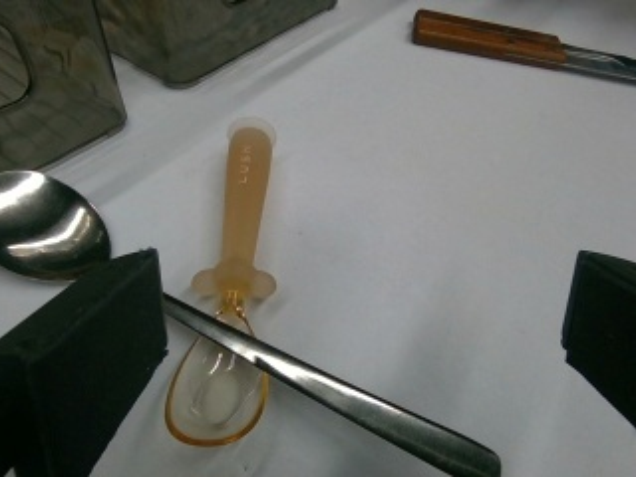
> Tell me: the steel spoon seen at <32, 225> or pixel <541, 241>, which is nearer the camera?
Pretty sure it's the steel spoon seen at <32, 225>.
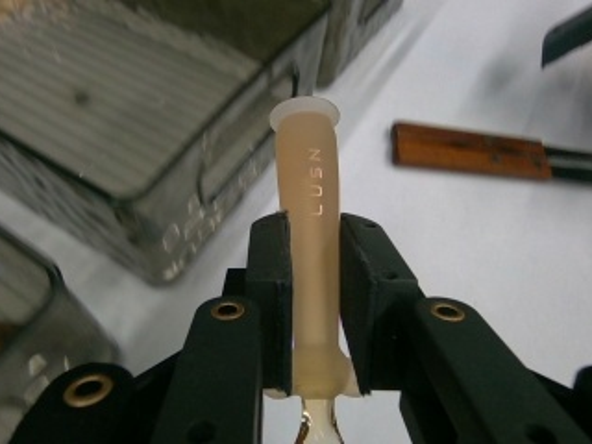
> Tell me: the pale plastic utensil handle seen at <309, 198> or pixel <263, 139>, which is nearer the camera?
Pretty sure it's the pale plastic utensil handle seen at <309, 198>.
